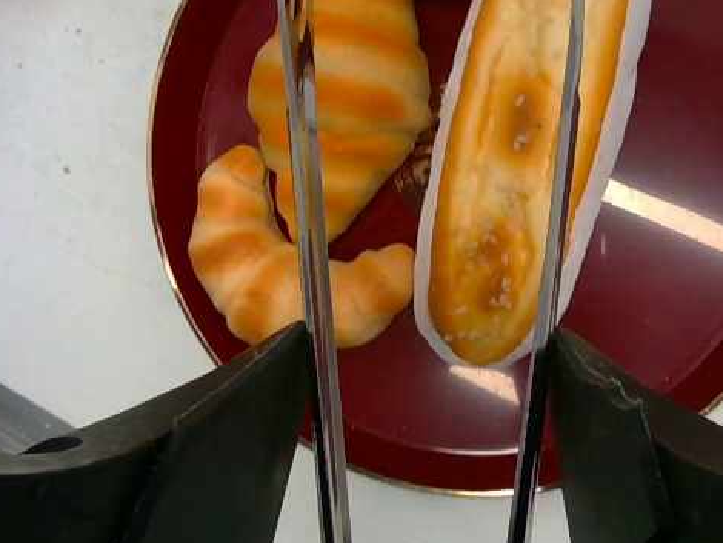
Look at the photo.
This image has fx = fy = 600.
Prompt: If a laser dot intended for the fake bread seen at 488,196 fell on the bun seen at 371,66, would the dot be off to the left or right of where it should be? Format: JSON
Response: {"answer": "left"}

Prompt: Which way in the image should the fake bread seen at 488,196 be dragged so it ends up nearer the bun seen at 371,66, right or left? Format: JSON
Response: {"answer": "left"}

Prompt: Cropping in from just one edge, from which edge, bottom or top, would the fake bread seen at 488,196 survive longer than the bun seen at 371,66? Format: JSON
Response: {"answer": "top"}

